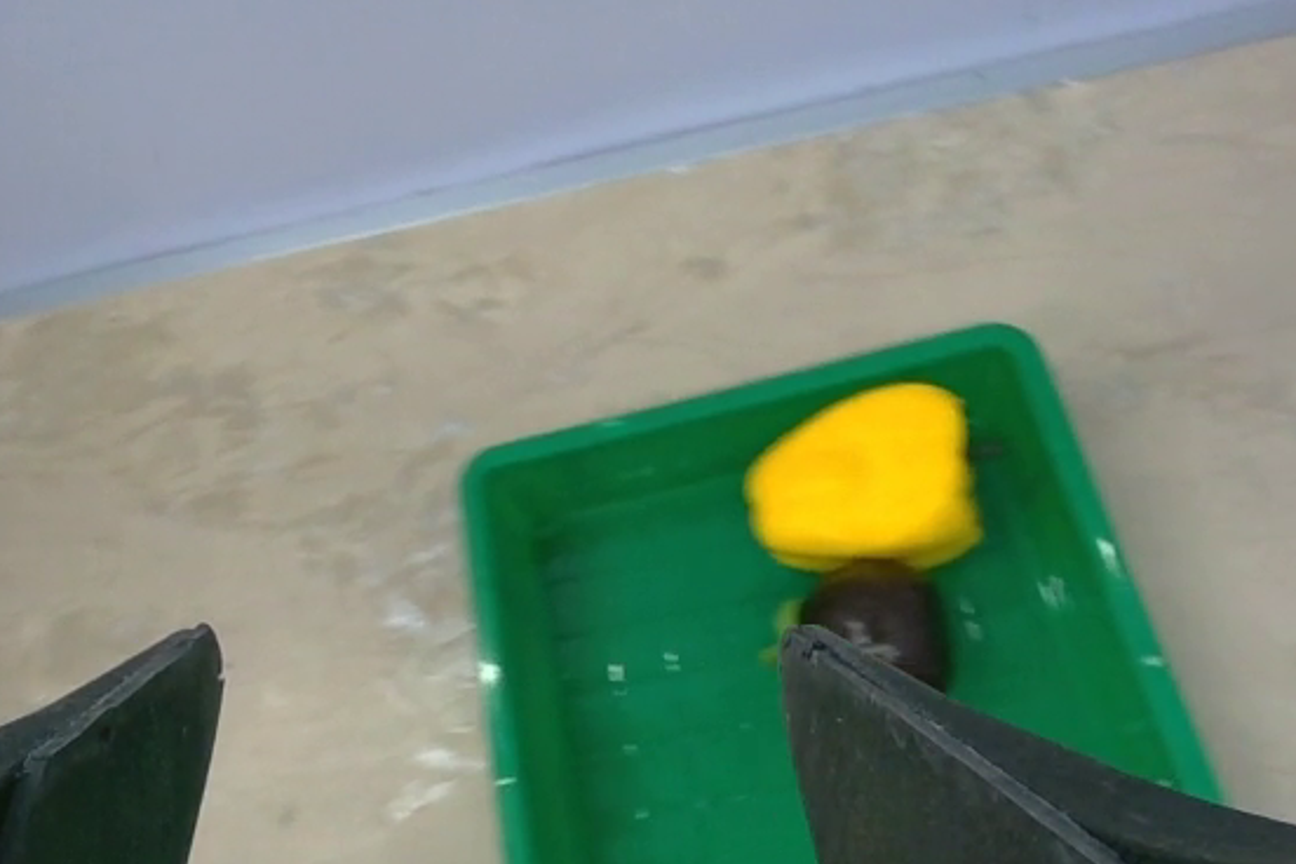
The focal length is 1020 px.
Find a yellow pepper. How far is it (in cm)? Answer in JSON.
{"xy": [858, 487], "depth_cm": 40.3}
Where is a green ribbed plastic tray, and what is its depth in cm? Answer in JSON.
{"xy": [630, 590], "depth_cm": 47.4}
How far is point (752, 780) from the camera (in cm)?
42.6
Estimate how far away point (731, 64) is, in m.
0.556
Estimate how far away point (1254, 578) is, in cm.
40.7
